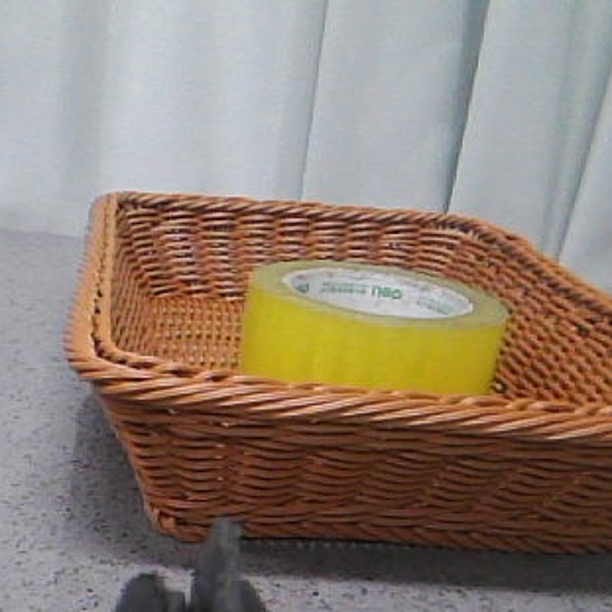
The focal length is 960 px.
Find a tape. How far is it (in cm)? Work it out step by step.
Position in the image: (325, 323)
Edge pixels: (245, 314), (500, 338)
Span in pixels = √((500 − 245)² + (338 − 314)²) = 256 px
Actual span ≈ 10.5 cm
Distance from the camera = focal length × actual span ÷ span in pixels = 960 × 10.5 ÷ 256 = 39.4 cm
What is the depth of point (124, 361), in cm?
28.5
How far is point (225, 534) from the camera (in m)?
0.130
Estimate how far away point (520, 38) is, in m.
0.698
